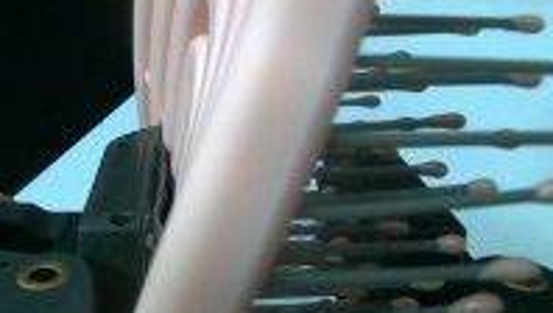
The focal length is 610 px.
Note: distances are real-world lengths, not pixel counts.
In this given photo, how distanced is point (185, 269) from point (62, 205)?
0.410 metres

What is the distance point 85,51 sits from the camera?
3.607 feet

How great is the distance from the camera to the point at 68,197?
1.433 ft

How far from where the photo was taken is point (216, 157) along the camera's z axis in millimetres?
48

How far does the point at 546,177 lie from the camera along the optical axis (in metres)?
0.313

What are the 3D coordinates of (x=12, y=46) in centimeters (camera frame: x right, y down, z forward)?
(-45.6, -19.1, 99.0)

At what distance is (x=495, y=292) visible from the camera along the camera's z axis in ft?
0.248

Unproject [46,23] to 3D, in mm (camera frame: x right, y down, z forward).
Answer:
(-407, -235, 1021)

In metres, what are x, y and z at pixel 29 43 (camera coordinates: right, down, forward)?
(-0.434, -0.199, 1.012)

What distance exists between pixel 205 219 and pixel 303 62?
0.015m

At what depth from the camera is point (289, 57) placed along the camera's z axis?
0.151 feet

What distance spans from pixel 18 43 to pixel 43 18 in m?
0.063

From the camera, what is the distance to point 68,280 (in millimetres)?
68

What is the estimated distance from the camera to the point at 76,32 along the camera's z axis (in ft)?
3.513

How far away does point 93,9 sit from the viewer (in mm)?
1078
